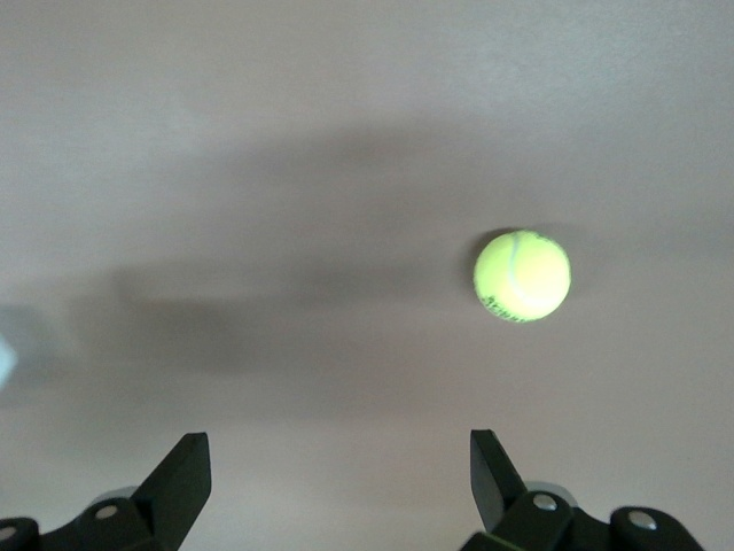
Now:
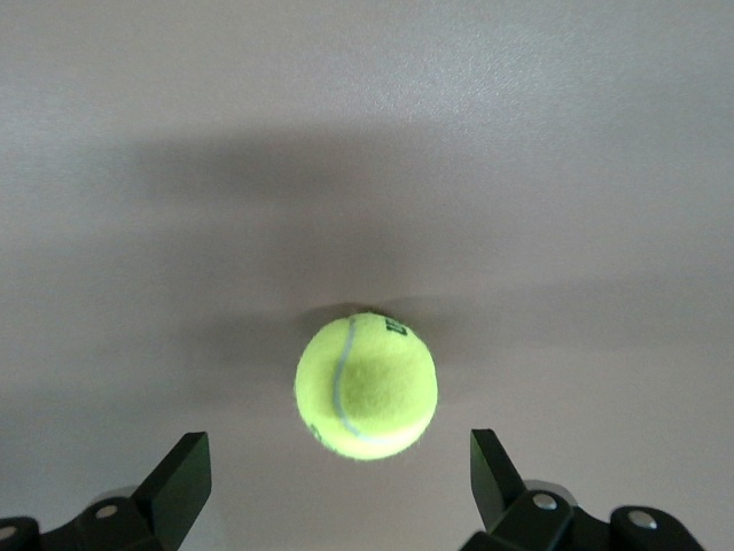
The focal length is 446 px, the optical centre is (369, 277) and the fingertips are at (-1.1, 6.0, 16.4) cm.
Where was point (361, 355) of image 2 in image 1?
[524, 251]
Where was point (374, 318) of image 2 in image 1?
[528, 232]
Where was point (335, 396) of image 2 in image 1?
[508, 276]
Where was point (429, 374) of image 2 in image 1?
[567, 266]
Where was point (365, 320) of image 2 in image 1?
[522, 233]
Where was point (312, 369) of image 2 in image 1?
[490, 261]
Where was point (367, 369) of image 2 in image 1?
[528, 259]
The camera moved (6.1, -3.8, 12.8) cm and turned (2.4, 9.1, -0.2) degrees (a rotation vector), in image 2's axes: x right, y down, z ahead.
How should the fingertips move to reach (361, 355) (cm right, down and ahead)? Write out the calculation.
In image 1: (524, 251)
Lens distortion: small
Without the rotation = (524, 251) rotated by (-2.4, -9.1, 0.2) degrees = (448, 271)
Disparity in x = 448 − 361 = 87 px
Pixels from centre = 448 − 369 = 79 px
Depth = (focal length × move right − pixels from centre × move ahead) / disparity = (446 × 6.1 − 79 × 12.8) / 87 = (2720.6 − 1011.2) / 87 = 1709.4 / 87 = 19.6 cm
Right of the camera = (x − centre x) × depth / focal length = (361 − 369) × 19.6 / 446 = -0.4 cm
Down from the camera = (y − centre y) × depth / focal length = (355 − 277) × 19.6 / 446 = 3.4 cm
From the fingertips = (right, down, depth) − fingertips = (-0.4, 3.4, 19.6) − (-1.1, 6.0, 16.4) = (0.7, -2.6, 3.2) cm
Would closing now pinch that exact spot? no
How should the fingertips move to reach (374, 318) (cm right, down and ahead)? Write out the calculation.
In image 1: (528, 232)
Lens distortion: small
Without the rotation = (528, 232) rotated by (-2.4, -9.1, 0.2) degrees = (452, 253)
Disparity in x = 452 − 374 = 78 px
Pixels from centre = 452 − 369 = 83 px
Depth = (focal length × move right − pixels from centre × move ahead) / disparity = (446 × 6.1 − 83 × 12.8) / 78 = (2720.6 − 1062.4) / 78 = 1658.2 / 78 = 21.3 cm
Right of the camera = (x − centre x) × depth / focal length = (374 − 369) × 21.3 / 446 = 0.2 cm
Down from the camera = (y − centre y) × depth / focal length = (318 − 277) × 21.3 / 446 = 2.0 cm
From the fingertips = (right, down, depth) − fingertips = (0.2, 2.0, 21.3) − (-1.1, 6.0, 16.4) = (1.3, -4.0, 4.9) cm
Would closing now pinch that exact spot? no
